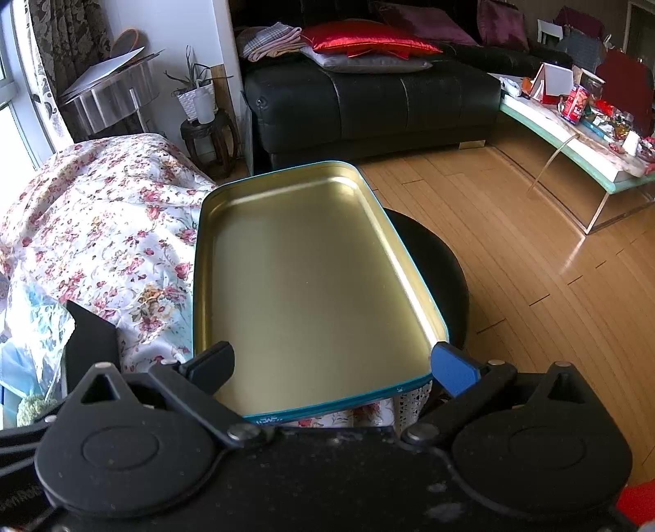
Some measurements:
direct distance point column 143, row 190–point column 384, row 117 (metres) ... 0.78
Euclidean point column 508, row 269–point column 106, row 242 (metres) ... 0.88
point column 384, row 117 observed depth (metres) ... 0.90
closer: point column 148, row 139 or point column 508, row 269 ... point column 148, row 139
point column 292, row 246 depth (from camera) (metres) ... 0.32
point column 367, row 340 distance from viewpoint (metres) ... 0.25
